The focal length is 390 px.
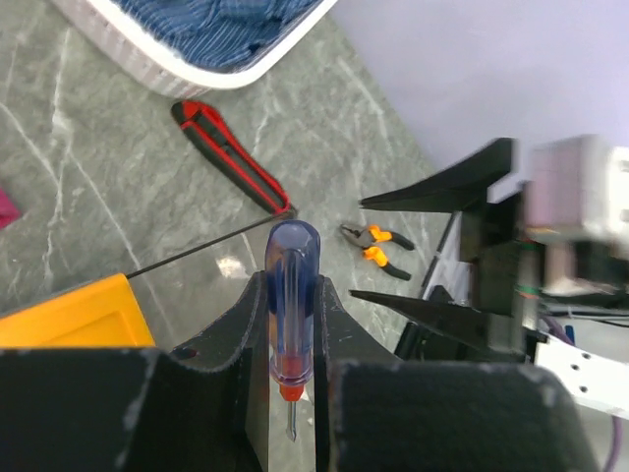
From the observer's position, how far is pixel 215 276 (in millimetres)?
362

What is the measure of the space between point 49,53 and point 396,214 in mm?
425

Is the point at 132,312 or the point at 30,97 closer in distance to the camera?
the point at 132,312

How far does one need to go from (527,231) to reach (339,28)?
462 mm

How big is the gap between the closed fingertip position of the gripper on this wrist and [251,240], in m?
0.249

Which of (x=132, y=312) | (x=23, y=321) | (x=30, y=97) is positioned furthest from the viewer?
(x=30, y=97)

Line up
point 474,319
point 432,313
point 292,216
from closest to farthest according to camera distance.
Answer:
point 474,319 → point 432,313 → point 292,216

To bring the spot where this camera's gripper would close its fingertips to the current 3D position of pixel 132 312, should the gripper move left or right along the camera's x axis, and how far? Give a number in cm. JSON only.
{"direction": "left", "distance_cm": 7.8}

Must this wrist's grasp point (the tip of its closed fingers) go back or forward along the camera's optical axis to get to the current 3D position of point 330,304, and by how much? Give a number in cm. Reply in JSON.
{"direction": "back", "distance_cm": 3.9}

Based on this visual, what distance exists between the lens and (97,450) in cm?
3.0

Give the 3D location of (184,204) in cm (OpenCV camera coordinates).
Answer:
(-11.8, -3.2, 35.2)

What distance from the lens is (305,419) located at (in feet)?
1.327

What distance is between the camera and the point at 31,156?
0.927 feet

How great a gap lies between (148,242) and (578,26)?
0.513 m

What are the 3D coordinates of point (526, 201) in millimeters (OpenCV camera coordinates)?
(90, -16, 162)

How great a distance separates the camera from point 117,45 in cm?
29.2

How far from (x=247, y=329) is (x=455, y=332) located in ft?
0.544

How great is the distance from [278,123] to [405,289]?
0.282 metres

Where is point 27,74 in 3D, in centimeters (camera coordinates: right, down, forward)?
(-21.6, -12.4, 28.7)

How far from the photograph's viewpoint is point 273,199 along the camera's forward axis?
0.400 m

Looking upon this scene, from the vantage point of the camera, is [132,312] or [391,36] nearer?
[132,312]

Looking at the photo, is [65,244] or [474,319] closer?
[474,319]

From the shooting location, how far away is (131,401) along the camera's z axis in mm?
34

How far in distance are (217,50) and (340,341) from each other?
14.28 inches

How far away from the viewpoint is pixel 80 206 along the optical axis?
0.978ft

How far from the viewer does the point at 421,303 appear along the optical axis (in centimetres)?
24.5

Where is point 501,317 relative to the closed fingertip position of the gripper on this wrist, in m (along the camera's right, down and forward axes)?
(0.103, 0.023, 0.047)
